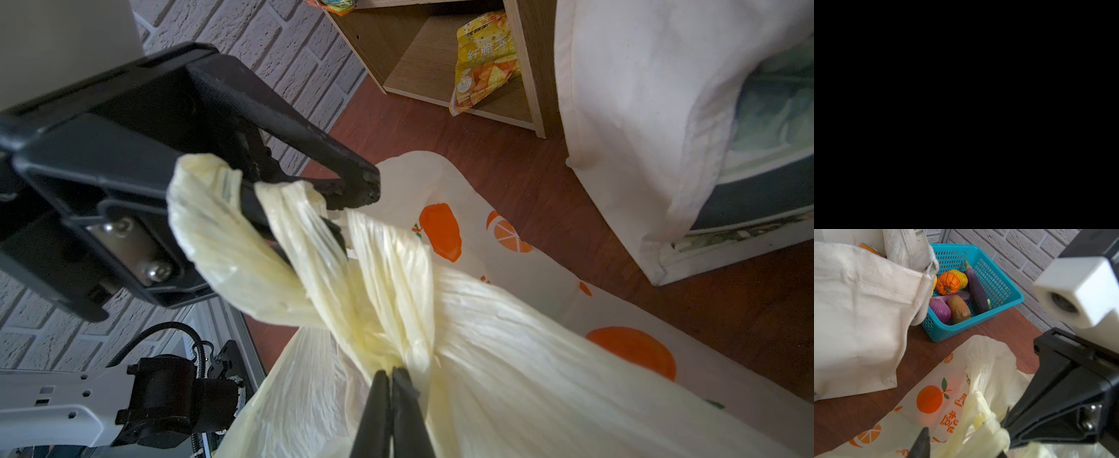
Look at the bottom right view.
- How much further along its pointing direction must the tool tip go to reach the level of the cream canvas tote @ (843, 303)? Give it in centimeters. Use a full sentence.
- The forward distance from the fingertips along the gripper's axis to the cream canvas tote @ (843, 303) is 9.7 cm.
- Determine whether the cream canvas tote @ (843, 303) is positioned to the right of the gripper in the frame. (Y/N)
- N
